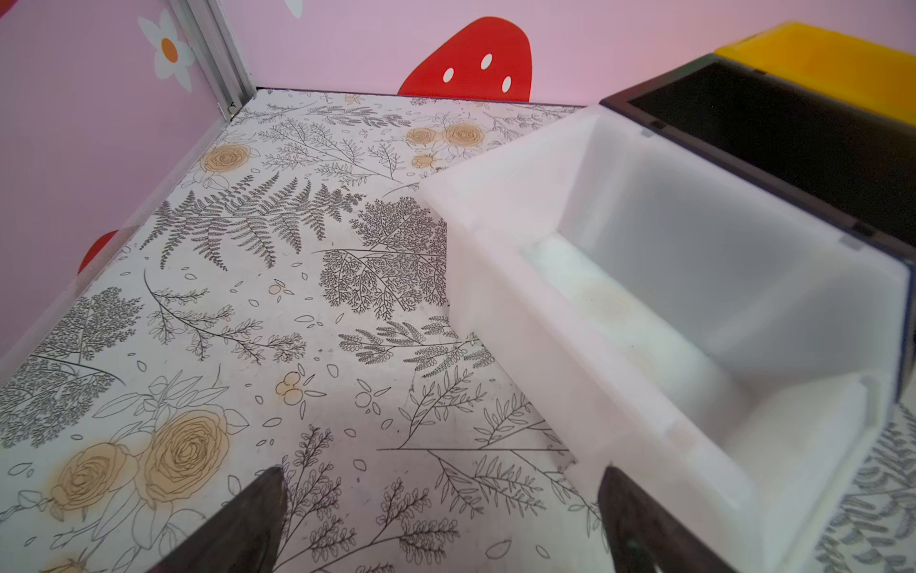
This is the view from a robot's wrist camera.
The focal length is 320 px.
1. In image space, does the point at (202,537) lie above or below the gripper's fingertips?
below
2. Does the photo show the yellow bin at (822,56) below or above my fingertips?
above
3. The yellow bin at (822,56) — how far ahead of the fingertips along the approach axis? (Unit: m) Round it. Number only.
0.24
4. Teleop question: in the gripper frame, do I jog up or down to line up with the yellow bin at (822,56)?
up
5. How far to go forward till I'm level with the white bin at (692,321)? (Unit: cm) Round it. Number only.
9
